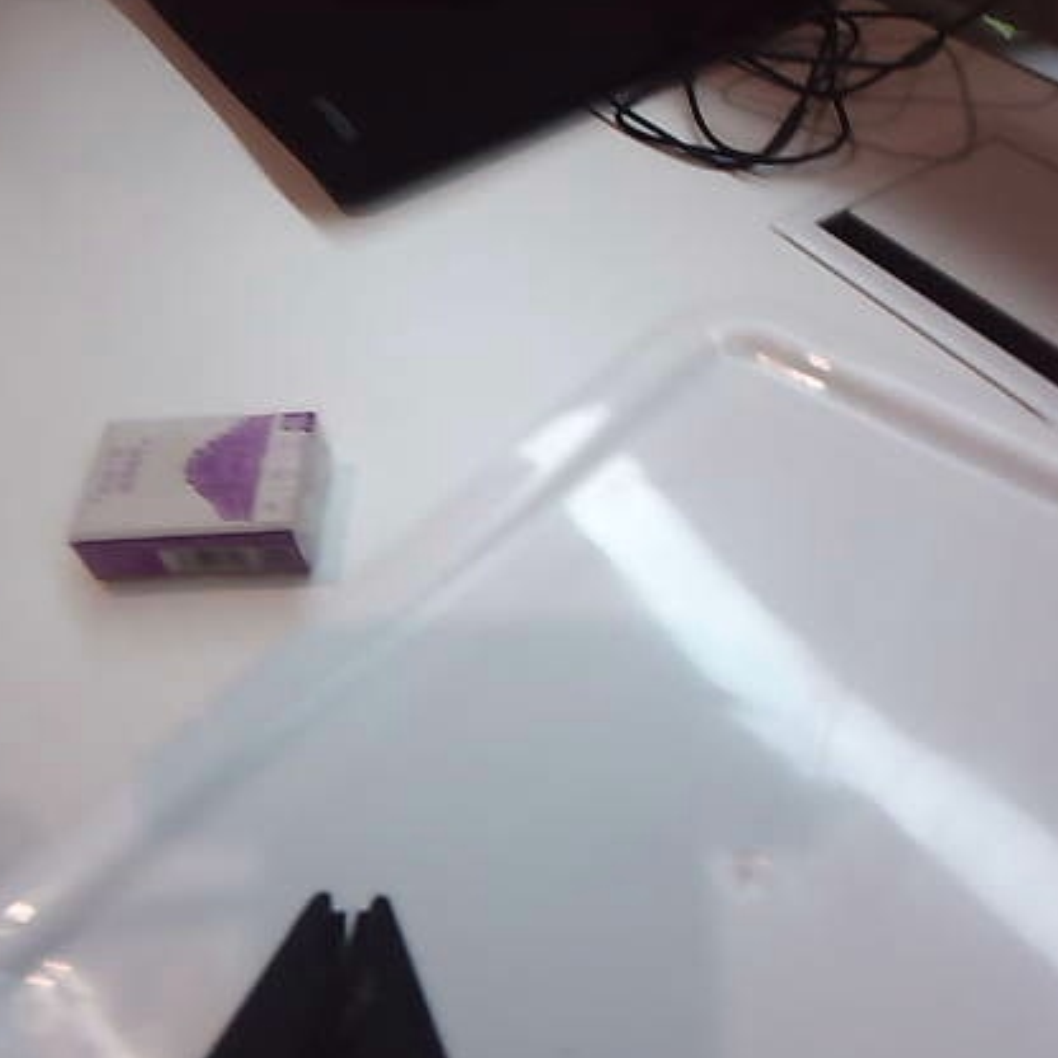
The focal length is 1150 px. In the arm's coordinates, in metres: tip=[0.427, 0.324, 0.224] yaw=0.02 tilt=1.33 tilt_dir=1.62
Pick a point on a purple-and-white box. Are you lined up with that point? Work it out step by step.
Purple-and-white box: pixel (189, 497)
Where the gripper would land if lowered straight down: below the picture
Gap right in the picture ~ -0.099 m
Gap up in the picture ~ 0.216 m
Picture right, in the arm's axes = (cos(yaw), sin(yaw)) = (cos(0.02), sin(0.02)) = (1.000, 0.020)
Picture up, in the arm's axes = (-sin(yaw), cos(yaw)) = (-0.020, 1.000)
Move = gap right * picture right + gap up * picture up = -0.099 * (1.000, 0.020) + 0.216 * (-0.020, 1.000) = (-0.103, 0.214) m
Target = tip + move = (0.427, 0.324) + (-0.103, 0.214) = (0.324, 0.538) m
Distance to move = sqrt((-0.103)**2 + 0.214**2) = 0.237 m
Lined up (within 0.02 m)? 0.237 >= 0.02, so no
